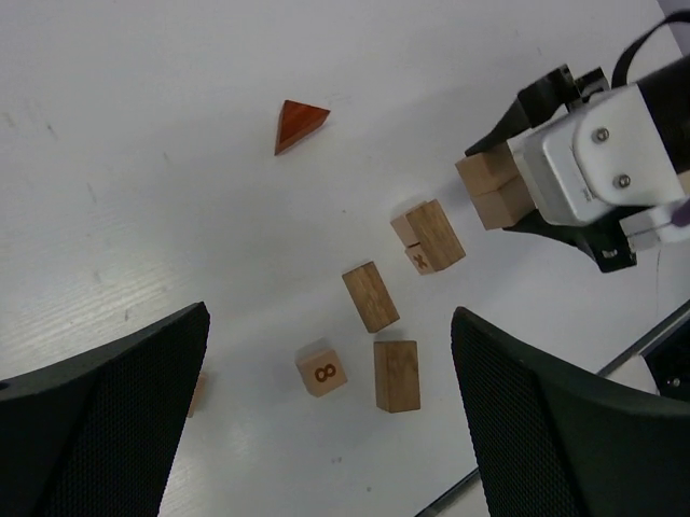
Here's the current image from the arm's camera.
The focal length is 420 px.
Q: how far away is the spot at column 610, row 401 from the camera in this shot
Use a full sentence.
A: From the lens, the spot at column 610, row 401 is about 6.7 centimetres away.
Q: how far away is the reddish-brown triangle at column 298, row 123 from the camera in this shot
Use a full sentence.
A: From the lens, the reddish-brown triangle at column 298, row 123 is about 37.0 centimetres away.
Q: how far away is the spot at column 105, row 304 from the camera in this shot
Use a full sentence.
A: From the lens, the spot at column 105, row 304 is about 32.6 centimetres away.
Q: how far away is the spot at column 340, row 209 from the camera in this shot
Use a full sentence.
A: From the lens, the spot at column 340, row 209 is about 40.2 centimetres away.
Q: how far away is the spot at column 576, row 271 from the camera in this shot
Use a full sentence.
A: From the lens, the spot at column 576, row 271 is about 48.6 centimetres away.
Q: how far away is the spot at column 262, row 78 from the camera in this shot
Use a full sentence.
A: From the lens, the spot at column 262, row 78 is about 39.6 centimetres away.
